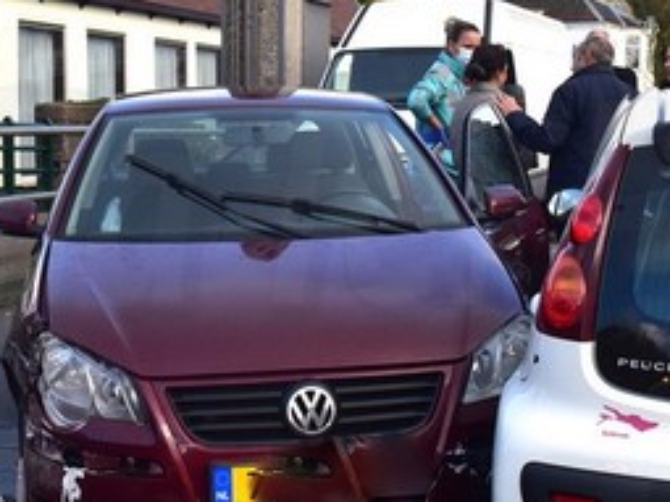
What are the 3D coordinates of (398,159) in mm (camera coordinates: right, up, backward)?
(257, 373, -5492)

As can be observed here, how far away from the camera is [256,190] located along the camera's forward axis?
16.8 feet

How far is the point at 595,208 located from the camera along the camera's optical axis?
134 inches

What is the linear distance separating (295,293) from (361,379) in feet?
1.63

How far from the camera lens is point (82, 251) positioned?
467 cm

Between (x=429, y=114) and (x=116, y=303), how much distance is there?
502cm

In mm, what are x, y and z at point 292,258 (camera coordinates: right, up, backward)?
(-136, -25, -4521)

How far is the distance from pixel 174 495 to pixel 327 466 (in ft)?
1.36

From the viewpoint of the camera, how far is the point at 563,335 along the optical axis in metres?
3.33

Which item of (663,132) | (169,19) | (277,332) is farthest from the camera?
(169,19)

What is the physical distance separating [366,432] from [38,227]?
2.04 meters

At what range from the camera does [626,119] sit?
3.71 m

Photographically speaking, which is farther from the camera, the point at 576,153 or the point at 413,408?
the point at 576,153

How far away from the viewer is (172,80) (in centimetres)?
2725

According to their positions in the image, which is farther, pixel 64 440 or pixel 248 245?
pixel 248 245

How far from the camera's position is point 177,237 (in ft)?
15.7

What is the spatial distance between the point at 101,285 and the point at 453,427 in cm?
123

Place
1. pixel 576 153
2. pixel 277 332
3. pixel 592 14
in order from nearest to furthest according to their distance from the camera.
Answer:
pixel 277 332 < pixel 576 153 < pixel 592 14

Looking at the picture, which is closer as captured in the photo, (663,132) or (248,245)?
(663,132)

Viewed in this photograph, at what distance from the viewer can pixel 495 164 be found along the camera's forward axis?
7805mm

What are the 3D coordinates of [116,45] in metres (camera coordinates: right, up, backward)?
(-4.02, 3.80, -25.48)

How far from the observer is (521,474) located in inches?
126

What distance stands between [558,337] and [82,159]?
2.62 metres
